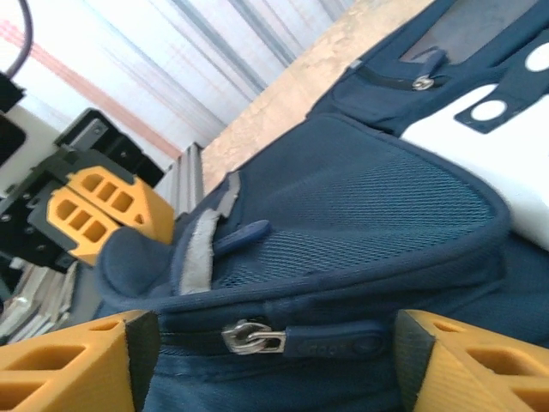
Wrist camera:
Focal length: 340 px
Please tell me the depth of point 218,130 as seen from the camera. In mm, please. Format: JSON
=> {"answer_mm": 698}
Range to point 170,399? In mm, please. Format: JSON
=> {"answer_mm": 106}
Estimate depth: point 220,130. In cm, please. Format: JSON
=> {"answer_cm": 69.9}
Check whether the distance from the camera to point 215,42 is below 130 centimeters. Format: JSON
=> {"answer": true}
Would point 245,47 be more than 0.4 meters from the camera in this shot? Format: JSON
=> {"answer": true}
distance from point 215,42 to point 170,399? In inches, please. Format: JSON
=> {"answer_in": 23.8}
